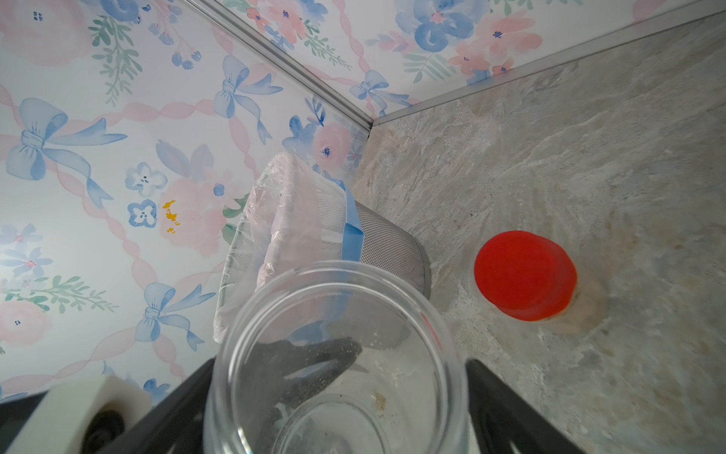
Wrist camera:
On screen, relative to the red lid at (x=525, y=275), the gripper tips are lower.
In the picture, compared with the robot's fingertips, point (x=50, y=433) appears lower.
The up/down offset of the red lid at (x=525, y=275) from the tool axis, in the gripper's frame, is 3.8 cm down.
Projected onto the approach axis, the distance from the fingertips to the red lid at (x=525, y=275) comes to 10.9 cm.
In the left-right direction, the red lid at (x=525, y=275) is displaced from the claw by 14.6 cm to the right.
